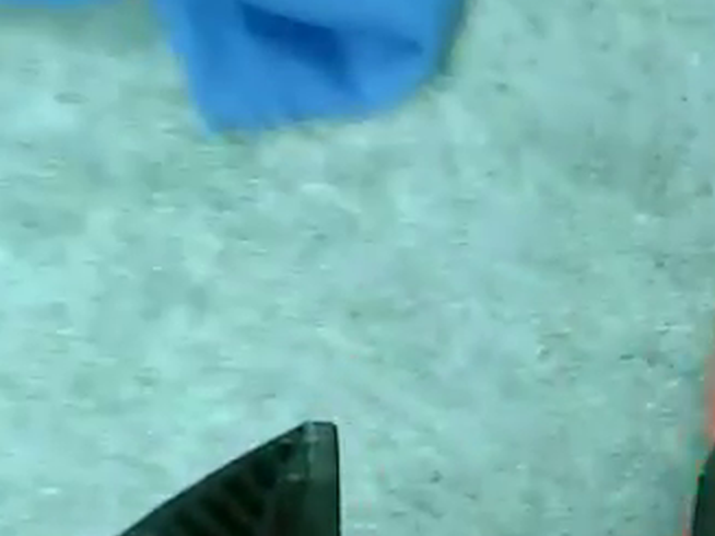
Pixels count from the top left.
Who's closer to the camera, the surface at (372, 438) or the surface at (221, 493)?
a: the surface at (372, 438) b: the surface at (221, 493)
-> b
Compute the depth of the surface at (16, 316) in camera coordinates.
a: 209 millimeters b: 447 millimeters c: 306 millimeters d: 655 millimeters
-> a
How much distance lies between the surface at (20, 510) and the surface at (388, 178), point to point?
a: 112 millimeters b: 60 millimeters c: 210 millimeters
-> a
